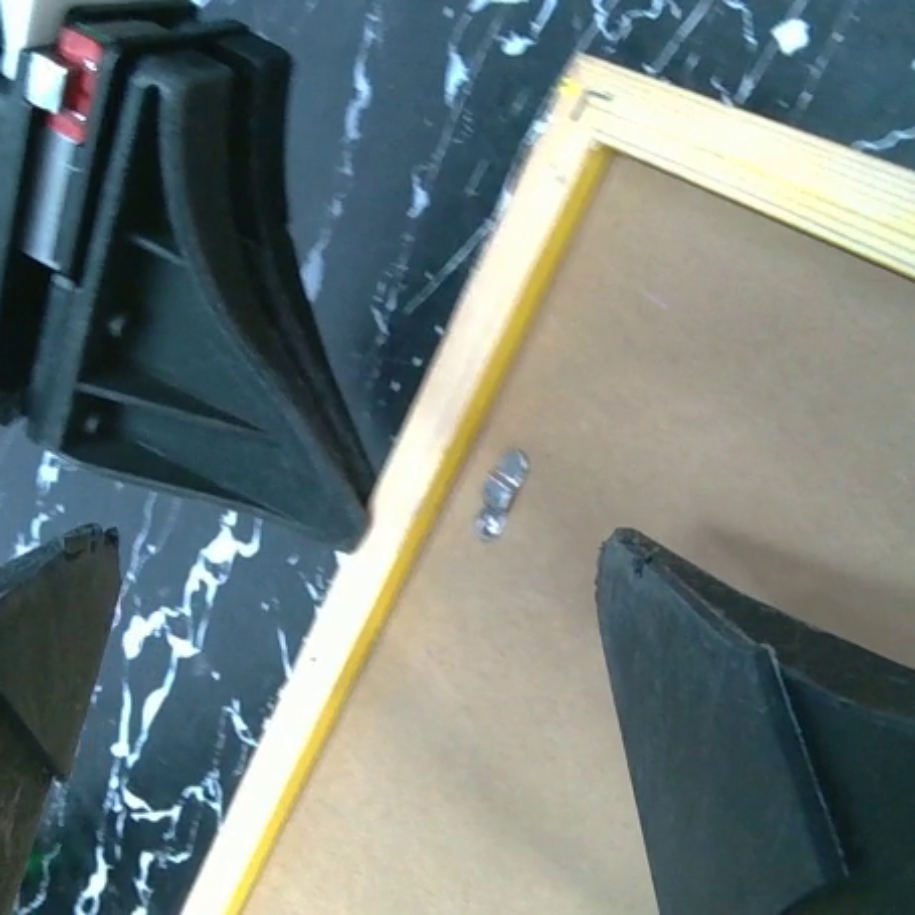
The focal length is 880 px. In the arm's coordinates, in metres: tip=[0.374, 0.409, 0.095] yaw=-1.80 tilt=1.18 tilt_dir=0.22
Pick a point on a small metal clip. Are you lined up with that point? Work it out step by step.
Small metal clip: pixel (509, 473)
Spot straight below the gripper: (571, 540)
Gap right in the picture ≈ -0.016 m
Gap up in the picture ≈ 0.016 m
Picture right, in the arm's axes = (cos(yaw), sin(yaw)) = (cos(-1.80), sin(-1.80)) = (-0.227, -0.974)
Picture up, in the arm's axes = (-sin(yaw), cos(yaw)) = (0.974, -0.227)
Move = gap right × picture right + gap up × picture up = -0.016 × (-0.227, -0.974) + 0.016 × (0.974, -0.227) = (0.019, 0.012) m
Goal = tip + move = (0.374, 0.409) + (0.019, 0.012) = (0.393, 0.421) m
Distance to move = √(0.019² + 0.012²) = 0.022 m
Lined up (within 0.02 m)? 0.022 ≥ 0.02, so no
